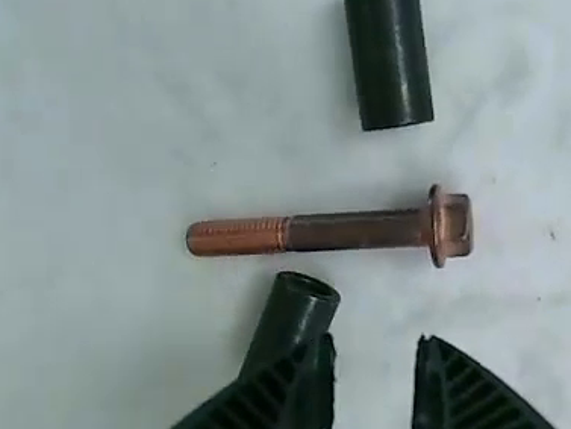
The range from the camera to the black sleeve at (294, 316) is 17.2cm.
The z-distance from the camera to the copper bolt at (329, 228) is 17.3cm.
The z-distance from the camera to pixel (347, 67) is 17.7cm.
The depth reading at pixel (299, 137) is 18.2cm.
